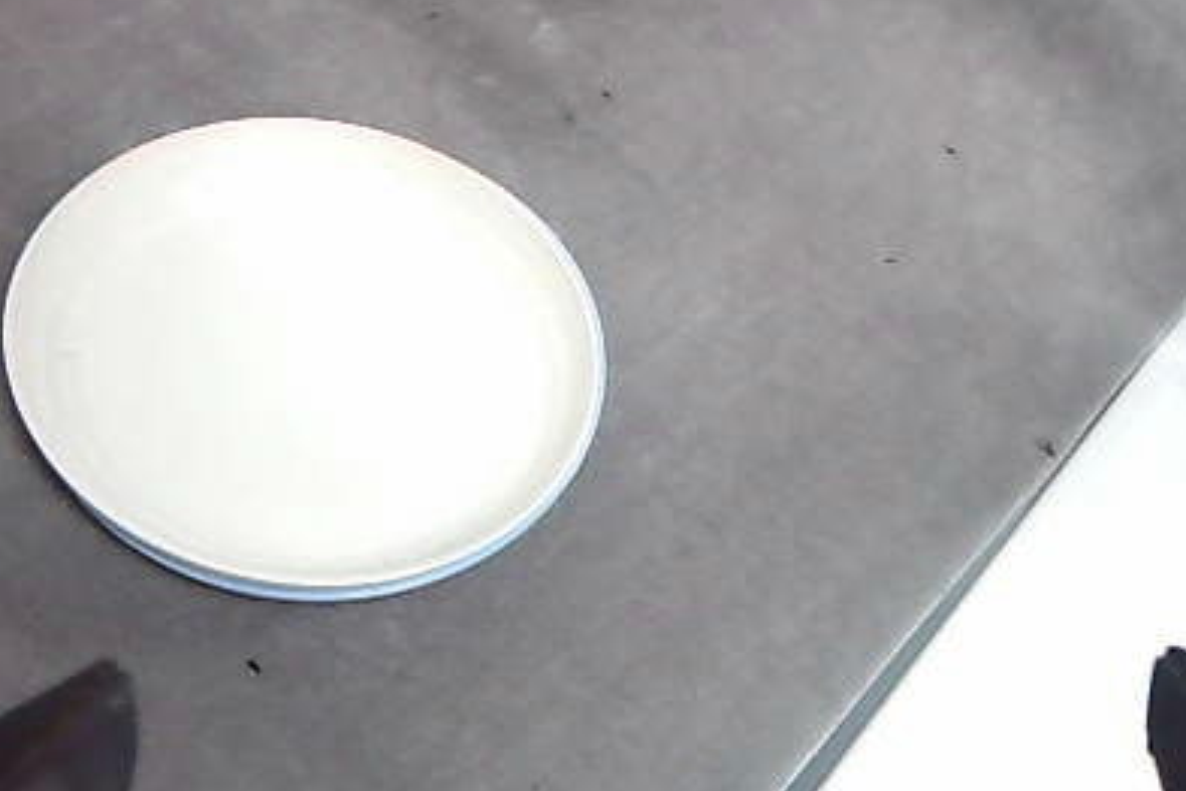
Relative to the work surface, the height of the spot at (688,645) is 0 mm.
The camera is 446 mm above the work surface.
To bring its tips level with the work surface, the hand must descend 330 mm.
